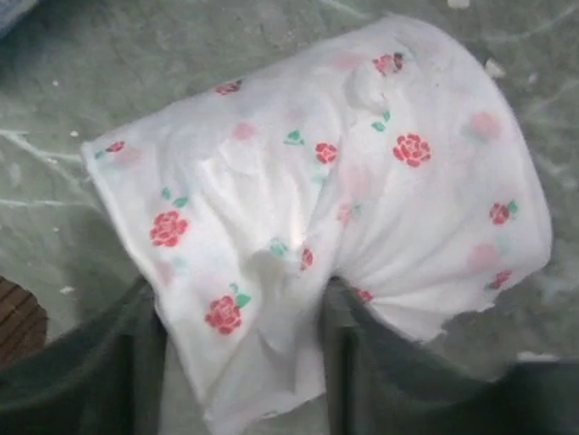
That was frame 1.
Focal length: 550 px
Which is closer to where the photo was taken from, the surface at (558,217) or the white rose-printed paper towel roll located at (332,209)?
the white rose-printed paper towel roll located at (332,209)
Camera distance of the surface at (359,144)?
14.1 cm
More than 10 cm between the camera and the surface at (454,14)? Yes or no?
yes
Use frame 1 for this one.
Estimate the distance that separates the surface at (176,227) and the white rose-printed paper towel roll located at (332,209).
3.8 cm
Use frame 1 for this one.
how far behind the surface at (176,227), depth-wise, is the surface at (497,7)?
14.0 cm
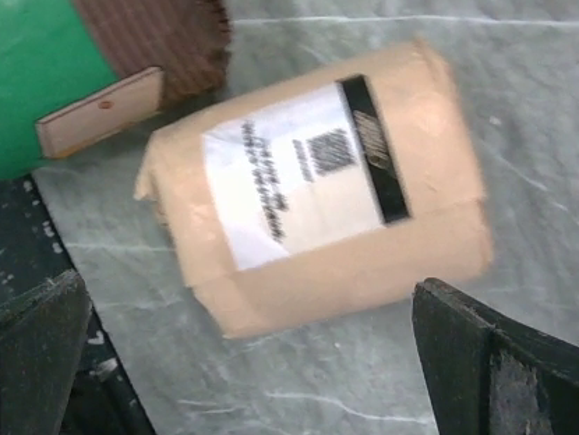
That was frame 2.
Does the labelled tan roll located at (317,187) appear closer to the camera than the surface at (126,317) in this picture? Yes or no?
yes
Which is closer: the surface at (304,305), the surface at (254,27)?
the surface at (304,305)
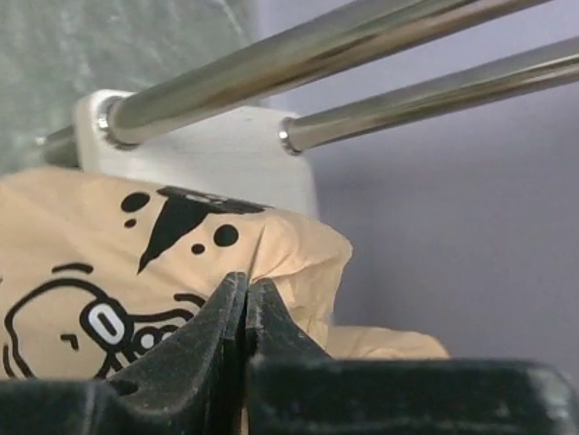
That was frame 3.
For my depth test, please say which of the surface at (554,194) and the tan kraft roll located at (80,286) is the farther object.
the surface at (554,194)
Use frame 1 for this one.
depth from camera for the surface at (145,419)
11.5 cm
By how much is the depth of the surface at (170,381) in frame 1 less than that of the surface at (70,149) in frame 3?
9.3 cm
